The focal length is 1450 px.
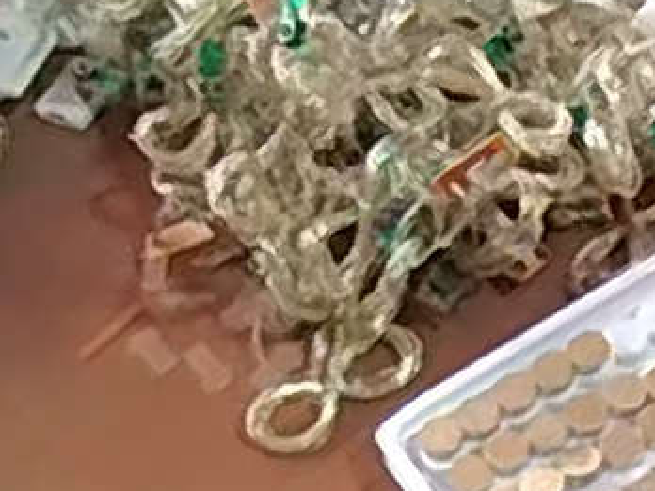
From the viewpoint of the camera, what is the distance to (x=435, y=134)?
40.2 centimetres

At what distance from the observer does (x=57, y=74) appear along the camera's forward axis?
50.3 cm

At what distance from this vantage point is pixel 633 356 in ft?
1.246

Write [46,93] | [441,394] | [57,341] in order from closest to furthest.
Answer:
[441,394]
[57,341]
[46,93]

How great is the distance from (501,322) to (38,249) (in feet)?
0.503

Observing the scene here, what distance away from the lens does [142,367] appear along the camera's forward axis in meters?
0.431

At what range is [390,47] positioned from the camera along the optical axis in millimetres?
419

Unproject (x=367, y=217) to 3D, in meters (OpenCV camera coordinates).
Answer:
(0.011, -0.008, 0.395)

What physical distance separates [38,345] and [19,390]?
0.016 meters

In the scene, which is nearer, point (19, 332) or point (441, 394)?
point (441, 394)

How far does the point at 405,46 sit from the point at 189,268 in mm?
96

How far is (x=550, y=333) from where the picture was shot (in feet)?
1.265

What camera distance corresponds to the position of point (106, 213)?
18.60 inches

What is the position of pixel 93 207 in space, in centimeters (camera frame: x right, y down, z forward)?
(-7.5, -1.2, 47.5)

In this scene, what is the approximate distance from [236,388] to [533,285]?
3.57 inches

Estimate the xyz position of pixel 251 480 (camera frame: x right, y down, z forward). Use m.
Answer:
(-0.021, 0.065, 0.401)

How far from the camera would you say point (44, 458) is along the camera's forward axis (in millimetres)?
420

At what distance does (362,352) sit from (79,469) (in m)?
0.087

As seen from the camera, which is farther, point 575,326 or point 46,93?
point 46,93

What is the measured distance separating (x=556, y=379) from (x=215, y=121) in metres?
0.126

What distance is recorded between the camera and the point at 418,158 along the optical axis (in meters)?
0.393

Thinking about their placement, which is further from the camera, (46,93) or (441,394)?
(46,93)

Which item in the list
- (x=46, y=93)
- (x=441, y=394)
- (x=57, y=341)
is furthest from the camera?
(x=46, y=93)
